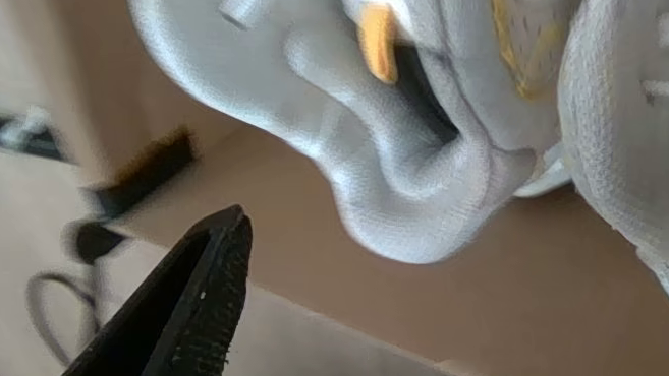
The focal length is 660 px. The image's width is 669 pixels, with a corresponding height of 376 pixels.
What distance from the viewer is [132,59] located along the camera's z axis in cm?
26.0

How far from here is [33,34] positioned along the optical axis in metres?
0.24

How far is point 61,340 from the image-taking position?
83.9 cm

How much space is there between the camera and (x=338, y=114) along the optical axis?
18.3 cm

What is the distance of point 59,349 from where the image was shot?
86.0 cm

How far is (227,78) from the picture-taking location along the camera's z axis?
0.18 m

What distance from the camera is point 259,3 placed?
0.18 m

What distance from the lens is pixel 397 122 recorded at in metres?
0.18

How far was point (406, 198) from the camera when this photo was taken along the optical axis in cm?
17.5
